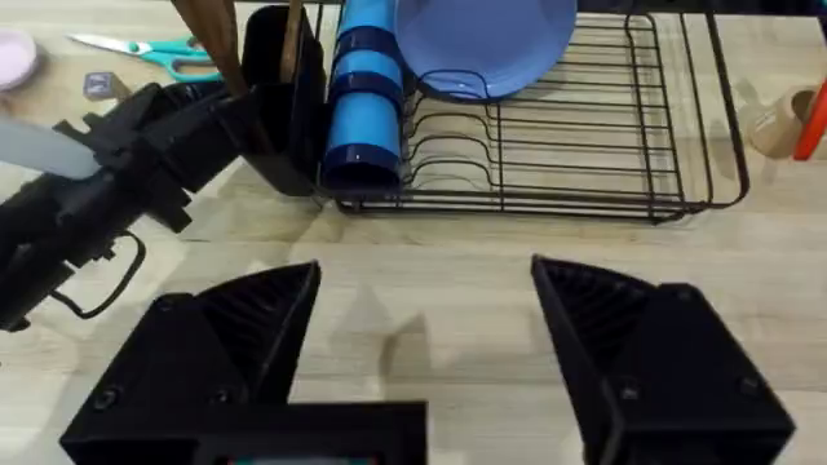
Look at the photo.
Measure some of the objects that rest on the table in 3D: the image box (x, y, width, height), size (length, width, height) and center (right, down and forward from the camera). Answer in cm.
1. beige cup: [748, 87, 70, 72], [5.7, 4.4, 5.9], [40.1, -12.0, 51.0] cm

